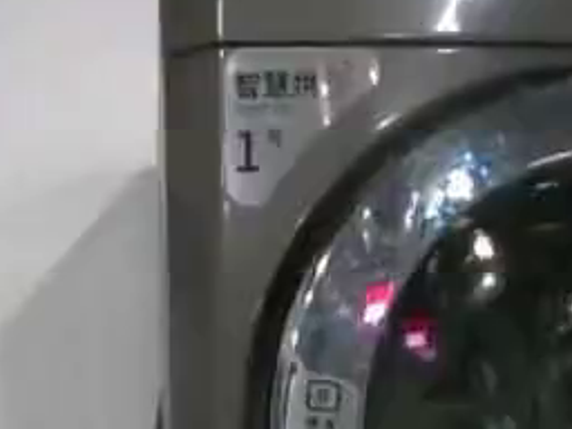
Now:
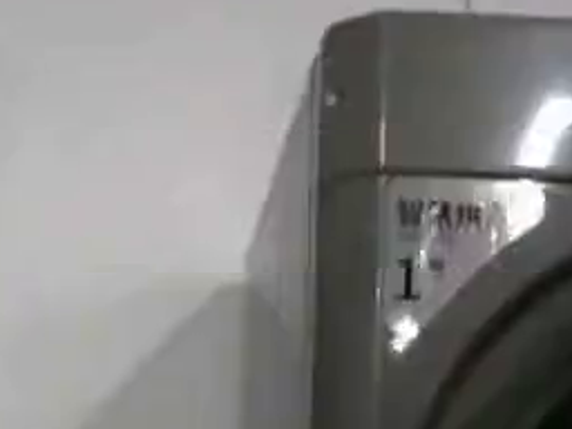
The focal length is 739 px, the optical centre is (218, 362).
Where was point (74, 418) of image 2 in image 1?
[0, 316]
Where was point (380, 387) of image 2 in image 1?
[227, 259]
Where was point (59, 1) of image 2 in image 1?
out of view
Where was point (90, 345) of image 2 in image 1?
[9, 242]
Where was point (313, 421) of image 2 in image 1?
[170, 295]
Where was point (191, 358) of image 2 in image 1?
[110, 249]
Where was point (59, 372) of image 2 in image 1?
out of view
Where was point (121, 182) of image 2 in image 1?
[25, 71]
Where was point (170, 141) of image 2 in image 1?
[72, 25]
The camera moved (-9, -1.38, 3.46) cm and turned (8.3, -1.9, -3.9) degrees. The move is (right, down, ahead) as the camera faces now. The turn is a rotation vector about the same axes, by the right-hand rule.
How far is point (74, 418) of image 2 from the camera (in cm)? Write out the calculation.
Match in image 1: (0, 316)
Lens distortion: small
Corrected for the turn = (0, 316) rotated by (-8.3, 1.9, 3.9) degrees = (26, 409)
Parallax in x = 26 - 74 = -48 px
Pixels from centre = 26 - 218 = -192 px
Depth = (focal length * move right - pixels from centre * move ahead) / parallax = (739 * (-9) - (-192) * 3.46) / (-48) = (-6651 - (-664.32)) / (-48) = -5986.68 / (-48) = 124.7 cm
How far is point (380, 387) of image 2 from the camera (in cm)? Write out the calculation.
Match in image 1: (227, 259)
Lens distortion: small
Corrected for the turn = (227, 259) rotated by (-8.3, 1.9, 3.9) degrees = (255, 368)
Parallax in x = 255 - 380 = -125 px
Pixels from centre = 255 - 218 = 37 px
Depth = (focal length * move right - pixels from centre * move ahead) / parallax = (739 * (-9) - 37 * 3.46) / (-125) = (-6651 - 128.02) / (-125) = -6779.02 / (-125) = 54.2 cm
